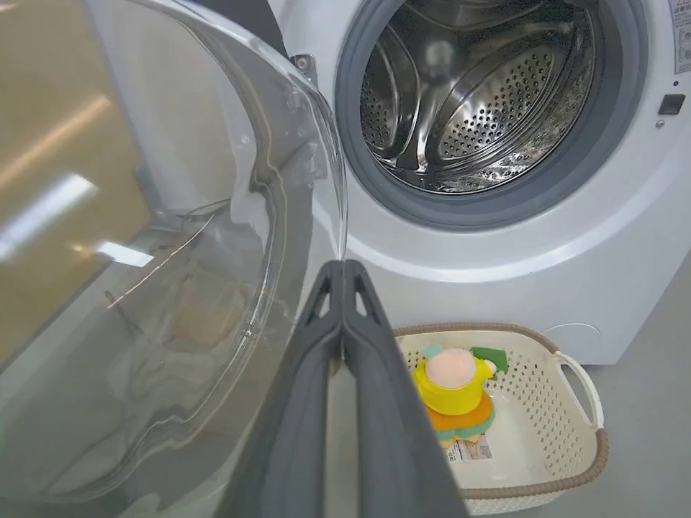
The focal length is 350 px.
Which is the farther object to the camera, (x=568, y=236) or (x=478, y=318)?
(x=478, y=318)

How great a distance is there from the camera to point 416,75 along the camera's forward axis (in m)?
0.70

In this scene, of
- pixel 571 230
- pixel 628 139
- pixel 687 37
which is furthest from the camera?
pixel 571 230

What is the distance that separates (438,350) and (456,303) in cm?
7.8

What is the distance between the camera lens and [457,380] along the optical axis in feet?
1.65

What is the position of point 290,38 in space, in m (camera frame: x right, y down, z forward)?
(-0.058, -0.232, 0.362)

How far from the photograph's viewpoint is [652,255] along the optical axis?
463 mm

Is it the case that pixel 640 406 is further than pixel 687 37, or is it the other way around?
pixel 640 406

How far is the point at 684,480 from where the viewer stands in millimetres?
484

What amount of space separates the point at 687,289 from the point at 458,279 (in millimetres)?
672

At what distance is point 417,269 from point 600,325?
12.50 inches

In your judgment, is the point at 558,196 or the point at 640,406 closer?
the point at 558,196

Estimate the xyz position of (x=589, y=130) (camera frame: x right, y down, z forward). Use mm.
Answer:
(293, -154, 406)

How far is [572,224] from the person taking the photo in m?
0.47

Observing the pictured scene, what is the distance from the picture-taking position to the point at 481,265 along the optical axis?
51.8 centimetres

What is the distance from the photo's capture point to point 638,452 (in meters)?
0.52

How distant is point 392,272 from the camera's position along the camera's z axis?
1.715ft

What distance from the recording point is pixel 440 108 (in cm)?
73.7

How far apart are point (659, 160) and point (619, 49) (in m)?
0.15

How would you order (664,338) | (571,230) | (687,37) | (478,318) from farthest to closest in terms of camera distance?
(664,338) → (478,318) → (571,230) → (687,37)

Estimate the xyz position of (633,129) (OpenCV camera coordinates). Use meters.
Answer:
(0.332, -0.149, 0.386)

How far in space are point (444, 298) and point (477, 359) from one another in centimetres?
10.2

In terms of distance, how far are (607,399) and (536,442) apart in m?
0.18
